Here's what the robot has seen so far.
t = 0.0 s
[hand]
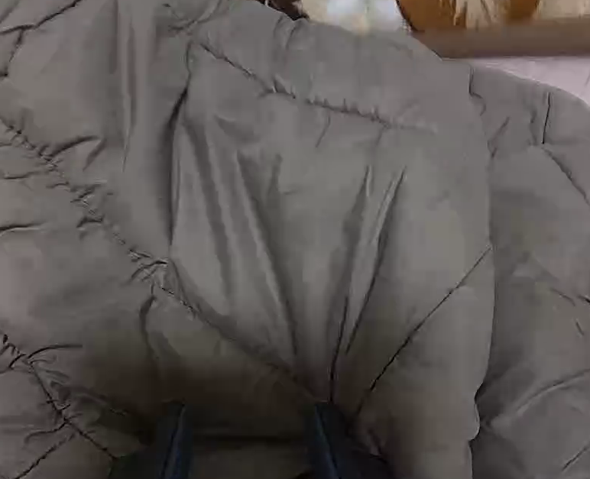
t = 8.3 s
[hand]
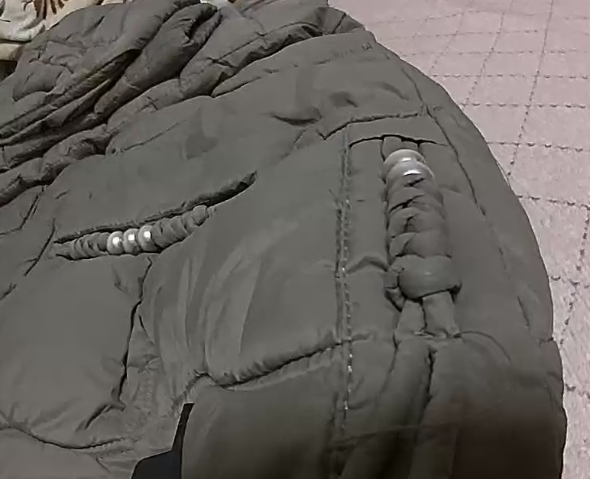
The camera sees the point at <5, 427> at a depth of 13.4 cm.
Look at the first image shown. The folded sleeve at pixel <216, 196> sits 11.9 cm from the camera.
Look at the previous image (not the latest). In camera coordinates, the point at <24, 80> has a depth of 12.1 cm.
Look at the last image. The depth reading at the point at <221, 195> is 17.8 cm.
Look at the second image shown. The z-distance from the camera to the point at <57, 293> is 18.0 cm.
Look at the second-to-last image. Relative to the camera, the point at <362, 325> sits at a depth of 10.7 cm.
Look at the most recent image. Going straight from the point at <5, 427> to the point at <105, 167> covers 18.0 cm.
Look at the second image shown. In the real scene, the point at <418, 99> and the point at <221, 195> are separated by 8.4 cm, point to point.
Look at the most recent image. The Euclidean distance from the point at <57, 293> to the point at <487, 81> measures 24.0 cm.
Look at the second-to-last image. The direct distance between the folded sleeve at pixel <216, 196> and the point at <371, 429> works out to 6.8 cm.
